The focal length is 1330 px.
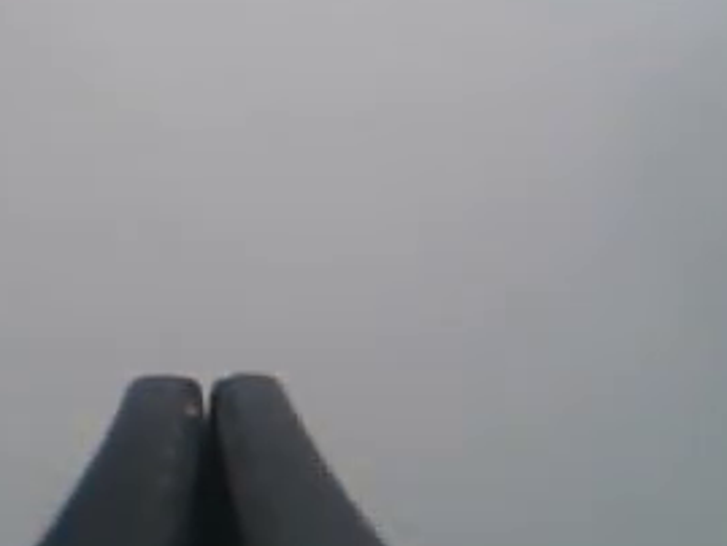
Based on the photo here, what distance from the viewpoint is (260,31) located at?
0.614 m

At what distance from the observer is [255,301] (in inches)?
25.20

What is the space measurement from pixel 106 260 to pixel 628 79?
0.853ft

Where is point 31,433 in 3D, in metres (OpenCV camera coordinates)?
(-0.158, 0.077, 0.637)

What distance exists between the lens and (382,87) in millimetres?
627

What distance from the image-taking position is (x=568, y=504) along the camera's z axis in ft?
2.207

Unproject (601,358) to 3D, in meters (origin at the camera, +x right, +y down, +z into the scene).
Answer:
(0.111, 0.039, 0.663)

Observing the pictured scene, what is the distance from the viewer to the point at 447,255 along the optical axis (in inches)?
25.51

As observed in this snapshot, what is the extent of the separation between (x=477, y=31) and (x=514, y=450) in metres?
0.201

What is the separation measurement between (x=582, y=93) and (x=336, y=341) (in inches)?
6.51

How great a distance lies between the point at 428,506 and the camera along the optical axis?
66.7cm

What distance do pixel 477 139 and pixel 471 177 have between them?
0.060ft

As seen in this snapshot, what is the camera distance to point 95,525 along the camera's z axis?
9.2cm

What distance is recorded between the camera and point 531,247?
652 mm

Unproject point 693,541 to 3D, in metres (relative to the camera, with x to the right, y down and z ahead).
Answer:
(0.153, 0.124, 0.680)

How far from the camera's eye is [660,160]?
650 mm

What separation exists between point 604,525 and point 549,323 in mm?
100

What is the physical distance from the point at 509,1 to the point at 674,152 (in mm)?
106
